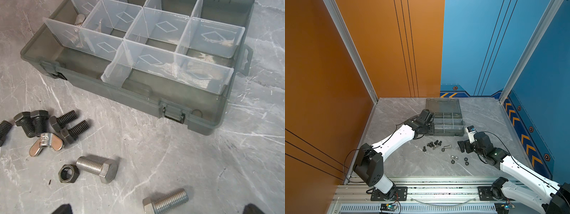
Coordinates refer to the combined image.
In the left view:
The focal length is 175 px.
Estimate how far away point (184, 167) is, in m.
0.219
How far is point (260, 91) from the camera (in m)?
0.250
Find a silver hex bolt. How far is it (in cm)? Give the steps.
Position in the image: (172, 199)
Opposite edges: (145, 213), (187, 195)
Apparent size = √((187 − 145)² + (213 − 195)²) = 46 px
Physical size ≈ 5.0 cm
Distance from the camera = focal length × physical size / apparent size = 175 × 5.0 / 46 = 19.0 cm
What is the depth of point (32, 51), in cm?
26.9
